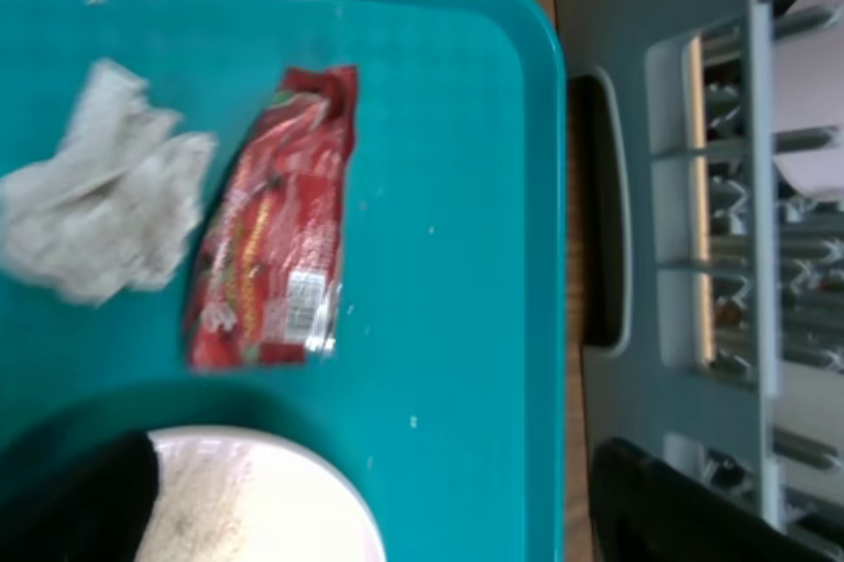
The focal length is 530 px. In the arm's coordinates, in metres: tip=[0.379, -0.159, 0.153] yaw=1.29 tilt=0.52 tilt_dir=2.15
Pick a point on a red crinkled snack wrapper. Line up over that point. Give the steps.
Red crinkled snack wrapper: pixel (264, 295)
Going straight down, the gripper lands at: (262, 331)
Error right in the picture ~ 0.001 m
Error up in the picture ~ 0.015 m
Picture right, in the arm's axes = (cos(yaw), sin(yaw)) = (cos(1.29), sin(1.29)) = (0.277, 0.961)
Picture up, in the arm's axes = (-sin(yaw), cos(yaw)) = (-0.961, 0.277)
Move = error right * picture right + error up * picture up = 0.001 * (0.277, 0.961) + 0.015 * (-0.961, 0.277) = (-0.014, 0.005) m
Goal = tip + move = (0.379, -0.159) + (-0.014, 0.005) = (0.365, -0.154) m
Length of the move = sqrt((-0.014)**2 + 0.005**2) = 0.015 m
Lined up already (within 0.02 m)? 0.015 < 0.02, so yes
